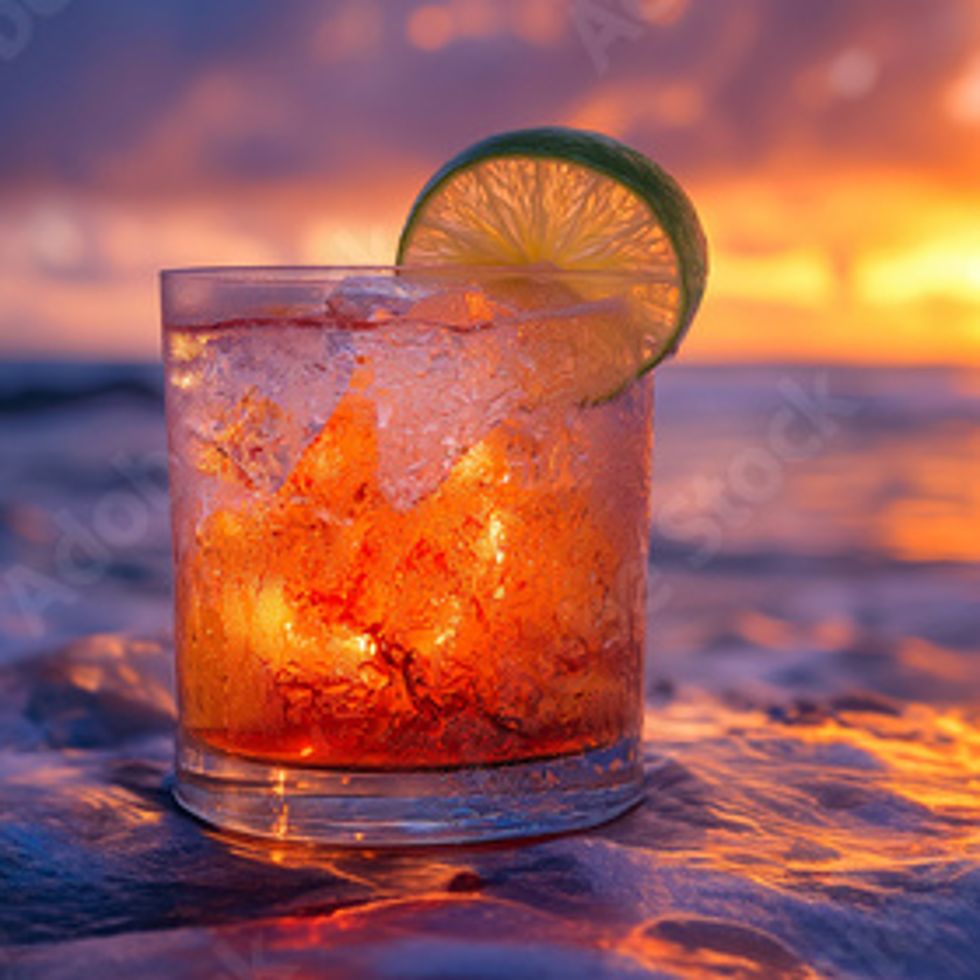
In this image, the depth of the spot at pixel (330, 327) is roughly thirty-three centimetres.
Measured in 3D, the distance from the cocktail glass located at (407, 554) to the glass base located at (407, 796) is four centimetres.
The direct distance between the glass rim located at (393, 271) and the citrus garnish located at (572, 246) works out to four centimetres.
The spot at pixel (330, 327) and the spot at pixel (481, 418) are three centimetres apart.
